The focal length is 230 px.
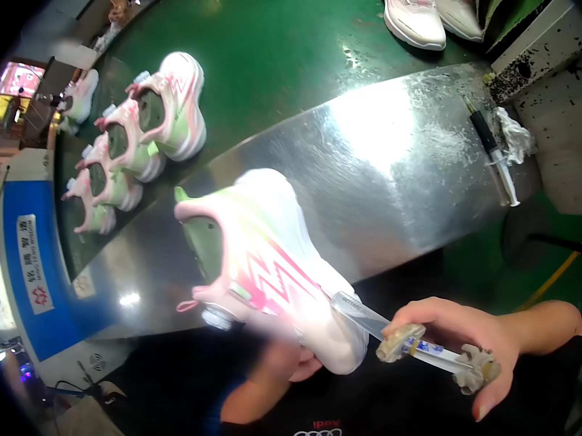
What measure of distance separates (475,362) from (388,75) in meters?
0.36

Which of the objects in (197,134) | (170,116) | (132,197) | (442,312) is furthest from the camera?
(132,197)

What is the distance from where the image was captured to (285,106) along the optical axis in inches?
12.12

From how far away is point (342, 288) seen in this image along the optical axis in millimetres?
207

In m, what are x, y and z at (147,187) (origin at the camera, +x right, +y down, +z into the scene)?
(-0.285, -0.061, 0.376)

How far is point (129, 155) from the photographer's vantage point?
0.29 meters

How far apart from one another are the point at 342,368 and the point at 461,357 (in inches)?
5.22

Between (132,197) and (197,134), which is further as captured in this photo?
(132,197)

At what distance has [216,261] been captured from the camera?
0.19 meters

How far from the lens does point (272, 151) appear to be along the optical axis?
289mm

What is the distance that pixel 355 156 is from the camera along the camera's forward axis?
26.3cm

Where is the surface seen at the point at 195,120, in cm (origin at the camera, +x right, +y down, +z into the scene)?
(-15.6, -15.7, 31.3)

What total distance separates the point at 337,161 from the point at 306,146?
0.04 meters

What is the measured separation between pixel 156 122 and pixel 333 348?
0.36m

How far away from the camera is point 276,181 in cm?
23.4

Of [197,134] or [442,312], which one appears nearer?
[442,312]

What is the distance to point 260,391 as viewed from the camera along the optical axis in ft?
0.81

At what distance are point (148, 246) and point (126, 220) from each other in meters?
0.10

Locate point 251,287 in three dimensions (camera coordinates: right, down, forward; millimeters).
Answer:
(-34, 58, 178)

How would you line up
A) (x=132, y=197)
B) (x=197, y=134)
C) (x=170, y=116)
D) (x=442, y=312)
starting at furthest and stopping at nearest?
(x=132, y=197) → (x=197, y=134) → (x=170, y=116) → (x=442, y=312)

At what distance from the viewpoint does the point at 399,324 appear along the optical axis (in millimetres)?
122

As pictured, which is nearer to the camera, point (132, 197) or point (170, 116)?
point (170, 116)

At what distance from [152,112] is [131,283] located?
0.35 m
